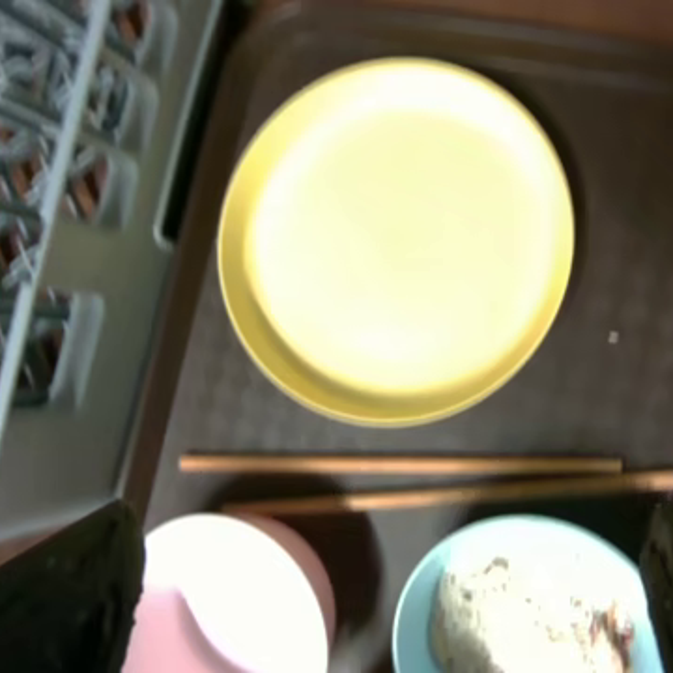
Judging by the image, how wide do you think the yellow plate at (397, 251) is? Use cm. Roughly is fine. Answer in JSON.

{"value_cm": 18}

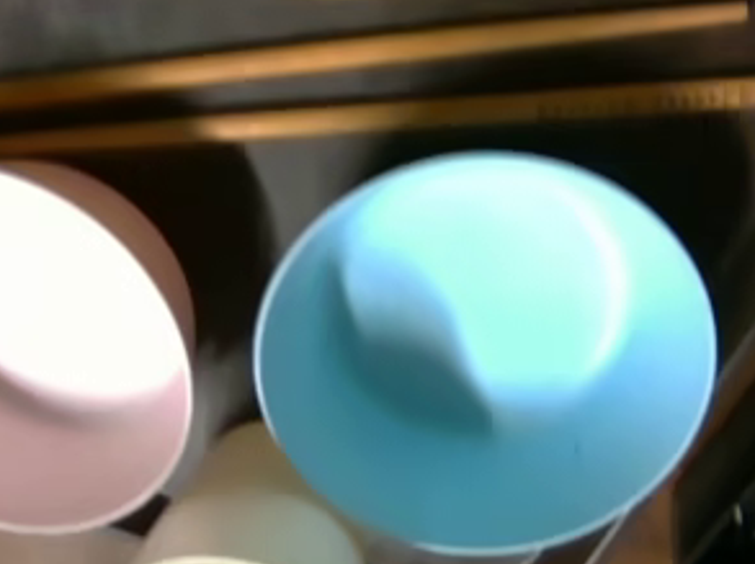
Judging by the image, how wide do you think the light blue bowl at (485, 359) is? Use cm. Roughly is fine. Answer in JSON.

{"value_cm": 12}

